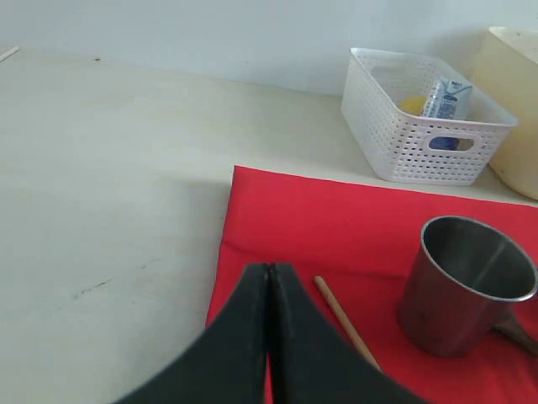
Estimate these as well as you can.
> how far till the fingertips are even with the cloth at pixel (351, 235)
[A] 4.5 inches
[B] 2.1 inches
[C] 1.0 inches
[D] 9.7 inches
[D]
> How far forward along the tool axis does the chopstick at pixel (328, 295) sit relative to the gripper's fingertips?
[A] 3.8 inches
[B] 1.2 inches
[C] 2.1 inches
[D] 6.9 inches
[D]
> Camera frame question: should the TCP go up or down to point at the chopstick at pixel (328, 295)?
[A] up
[B] down
[B]
> How much more forward travel do the fingers need to be level with the white basket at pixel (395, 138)?
[A] 13.5 inches
[B] 42.9 inches
[C] 24.1 inches
[A]
> Please say if the white basket is on the left or right of the tool.
[A] left
[B] right
[B]
